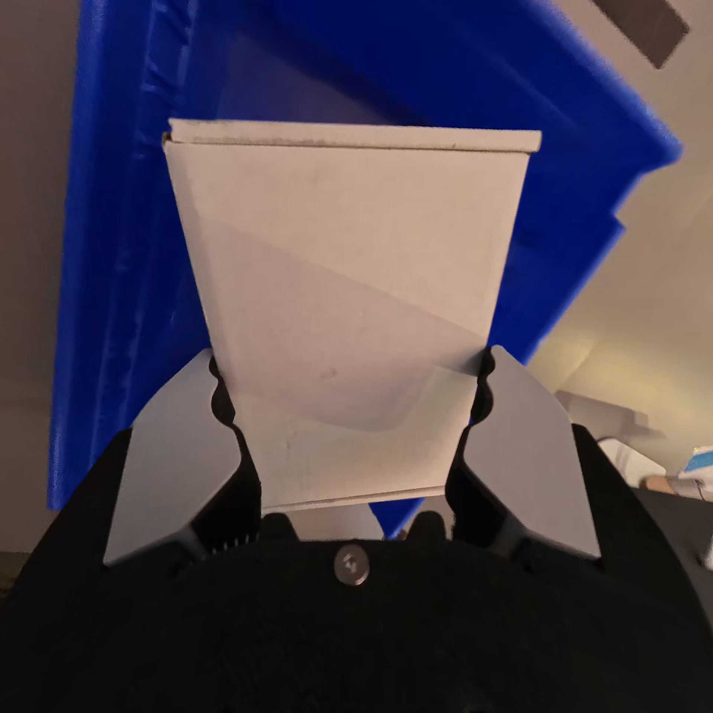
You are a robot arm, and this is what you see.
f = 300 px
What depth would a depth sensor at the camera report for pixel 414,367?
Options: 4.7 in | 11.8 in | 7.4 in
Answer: 4.7 in
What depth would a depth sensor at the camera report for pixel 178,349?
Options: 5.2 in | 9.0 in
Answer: 9.0 in
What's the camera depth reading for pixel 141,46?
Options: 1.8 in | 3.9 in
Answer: 3.9 in
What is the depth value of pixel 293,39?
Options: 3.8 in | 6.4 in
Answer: 6.4 in
